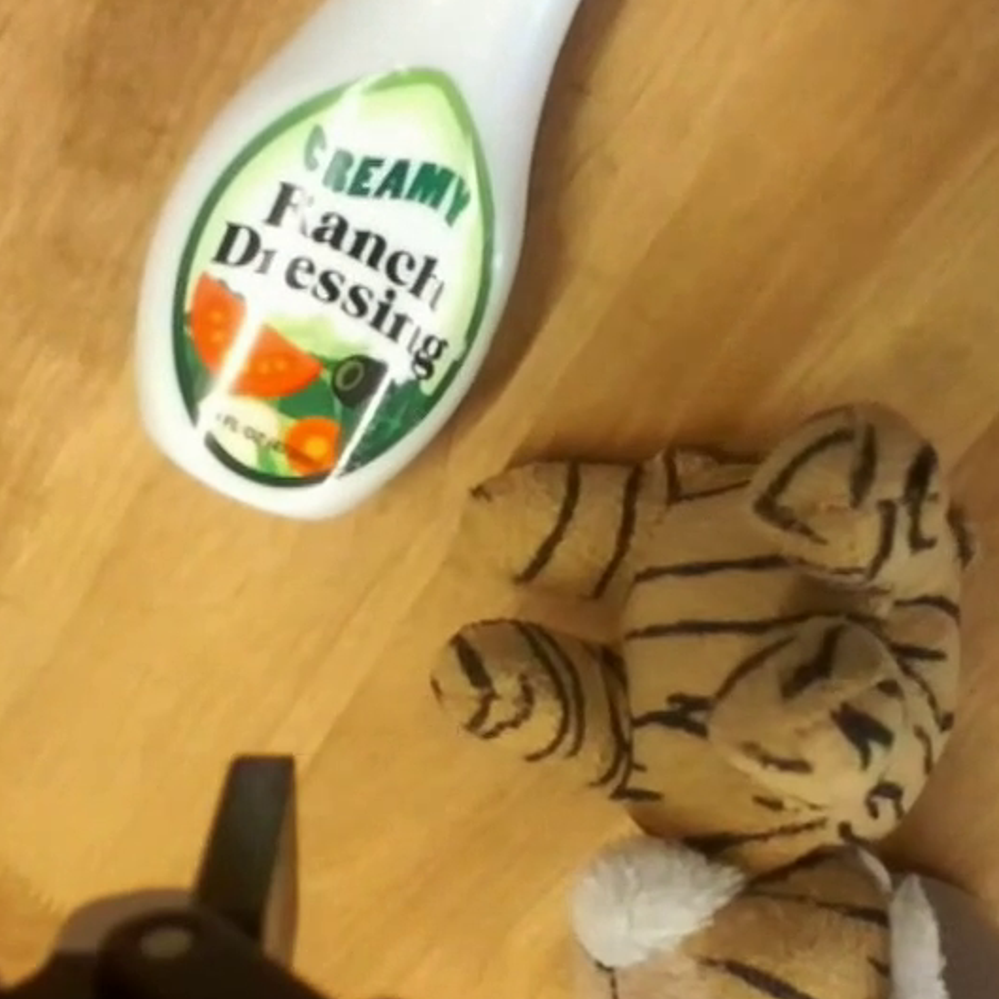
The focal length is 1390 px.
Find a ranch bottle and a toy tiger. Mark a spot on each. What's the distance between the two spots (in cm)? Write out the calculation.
Ranch bottle: at (344, 208), depth ≈ 22.7 cm
Toy tiger: at (754, 718), depth ≈ 21.8 cm
Difference in the image plane ≈ 10.6 cm
Depth difference = 22.7 − 21.8 = 0.9 cm
Straight-line distance = √(difference in the image plane² + depth difference²) = √(10.6² + 0.9²) = 10.6 cm
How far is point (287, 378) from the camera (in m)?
0.24
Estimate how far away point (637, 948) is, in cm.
23.5
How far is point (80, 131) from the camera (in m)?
0.27
